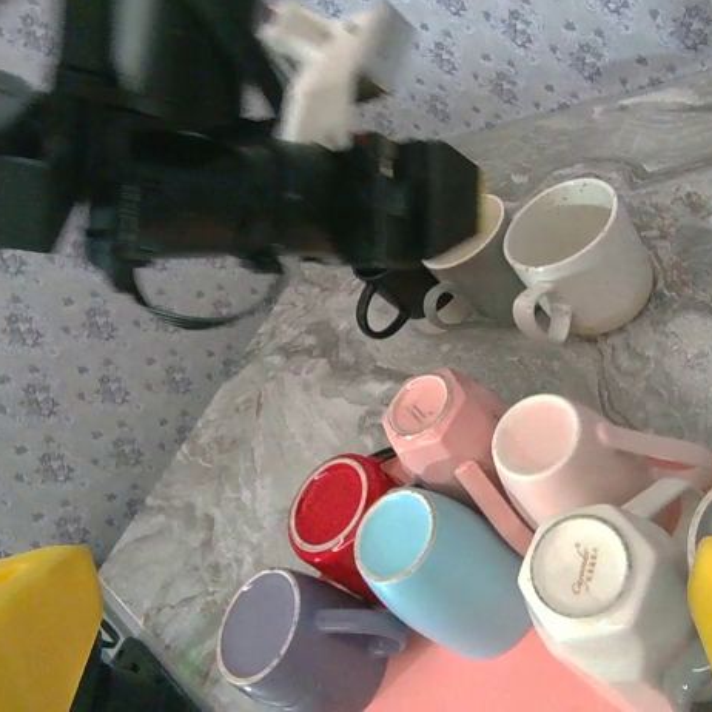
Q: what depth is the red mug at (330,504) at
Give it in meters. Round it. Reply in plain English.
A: The range from the camera to the red mug at (330,504) is 0.42 m.
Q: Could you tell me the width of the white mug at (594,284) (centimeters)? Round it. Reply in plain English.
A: A grasp on the white mug at (594,284) requires a jaw opening of about 9 cm.
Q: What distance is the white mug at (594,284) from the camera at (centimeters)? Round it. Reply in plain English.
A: Measured from the camera, the white mug at (594,284) is 43 cm away.
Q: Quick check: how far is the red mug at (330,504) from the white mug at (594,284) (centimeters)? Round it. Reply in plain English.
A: The white mug at (594,284) lies at a distance from the red mug at (330,504) of about 24 cm.
